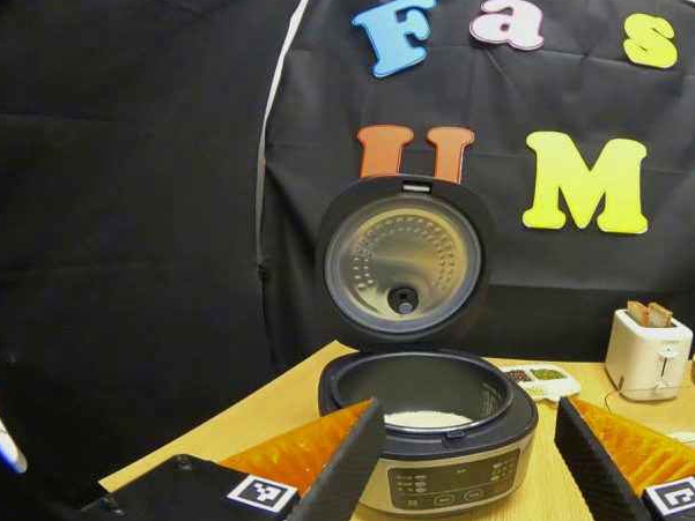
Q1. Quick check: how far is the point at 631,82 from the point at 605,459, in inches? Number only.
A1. 43.3

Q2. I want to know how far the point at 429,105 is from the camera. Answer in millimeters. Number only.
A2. 903

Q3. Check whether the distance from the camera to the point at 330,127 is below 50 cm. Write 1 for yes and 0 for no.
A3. 0

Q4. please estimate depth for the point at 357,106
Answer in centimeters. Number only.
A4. 96.9

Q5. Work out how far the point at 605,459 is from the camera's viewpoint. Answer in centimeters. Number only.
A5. 7.5

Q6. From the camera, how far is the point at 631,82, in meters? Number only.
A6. 0.675

